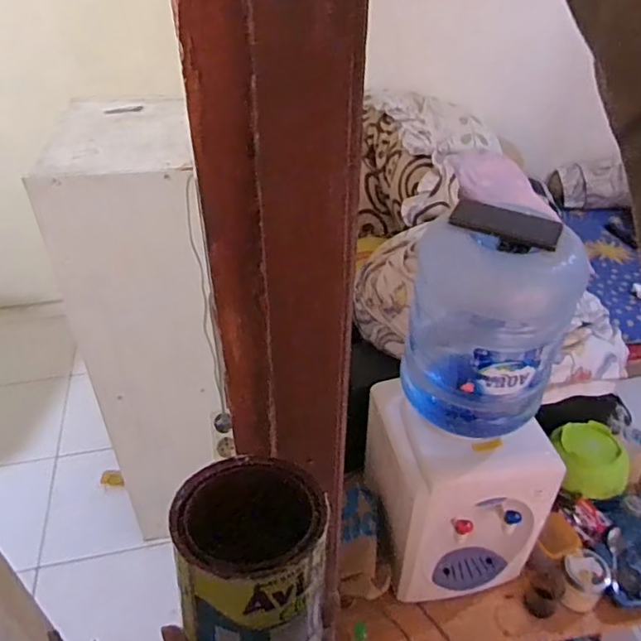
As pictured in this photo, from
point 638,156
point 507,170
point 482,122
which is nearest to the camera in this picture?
point 638,156

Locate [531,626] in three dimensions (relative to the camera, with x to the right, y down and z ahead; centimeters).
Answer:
(47.7, 69.2, 127.8)

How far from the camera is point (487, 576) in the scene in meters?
1.27

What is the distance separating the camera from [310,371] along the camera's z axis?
507 mm

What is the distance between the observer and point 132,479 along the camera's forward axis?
1.47m

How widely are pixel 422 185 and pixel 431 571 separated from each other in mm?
979

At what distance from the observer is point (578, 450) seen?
1.51 m

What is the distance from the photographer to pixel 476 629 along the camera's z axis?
1268 millimetres

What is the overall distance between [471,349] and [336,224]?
554 mm

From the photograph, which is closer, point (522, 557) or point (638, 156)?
point (638, 156)

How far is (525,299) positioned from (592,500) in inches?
34.39

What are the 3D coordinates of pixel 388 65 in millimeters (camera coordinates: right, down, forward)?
(300, -1120, 2478)

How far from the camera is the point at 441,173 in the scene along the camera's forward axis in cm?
156.1

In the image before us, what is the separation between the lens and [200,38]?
34.3 cm

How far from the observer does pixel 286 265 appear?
434 mm

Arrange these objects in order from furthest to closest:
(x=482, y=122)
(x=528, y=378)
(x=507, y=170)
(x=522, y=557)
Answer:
1. (x=482, y=122)
2. (x=507, y=170)
3. (x=522, y=557)
4. (x=528, y=378)

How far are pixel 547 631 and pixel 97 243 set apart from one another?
1.29 m

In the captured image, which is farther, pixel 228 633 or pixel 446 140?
pixel 446 140

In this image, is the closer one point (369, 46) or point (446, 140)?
point (446, 140)

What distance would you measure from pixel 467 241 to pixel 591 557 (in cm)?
87.0

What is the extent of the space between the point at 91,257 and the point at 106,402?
1.338 ft

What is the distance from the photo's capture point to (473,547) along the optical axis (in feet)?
4.17

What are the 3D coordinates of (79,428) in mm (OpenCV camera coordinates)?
(-928, 417, 2178)
